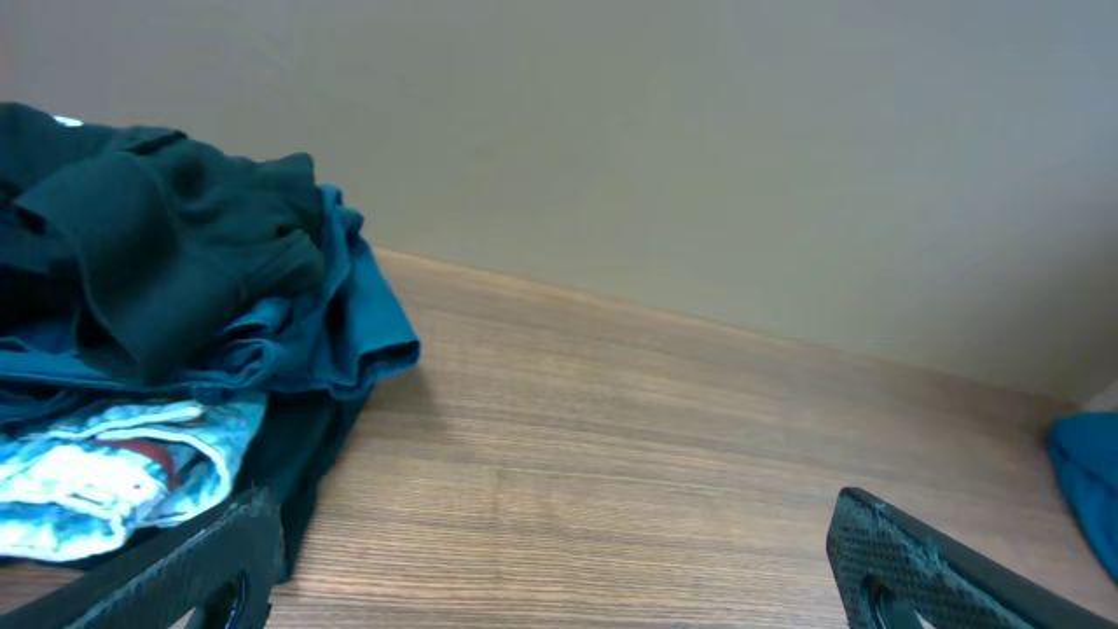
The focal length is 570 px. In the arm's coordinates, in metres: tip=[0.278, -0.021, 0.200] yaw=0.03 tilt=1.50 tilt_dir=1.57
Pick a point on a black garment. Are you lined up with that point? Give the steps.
Black garment: pixel (161, 226)
Spot straight below the gripper: below the picture
Offset right in the picture ≈ -0.171 m
Offset up in the picture ≈ 0.184 m
Picture right, in the arm's axes = (cos(yaw), sin(yaw)) = (cos(0.03), sin(0.03)) = (1.000, 0.030)
Picture up, in the arm's axes = (-sin(yaw), cos(yaw)) = (-0.030, 1.000)
Move = offset right * picture right + offset up * picture up = -0.171 * (1.000, 0.030) + 0.184 * (-0.030, 1.000) = (-0.177, 0.179) m
New position = tip + move = (0.278, -0.021) + (-0.177, 0.179) = (0.101, 0.158) m
Distance to move = sqrt((-0.177)^2 + 0.179^2) = 0.252 m
Lined up (within 0.02 m)? 0.252 >= 0.02, so no
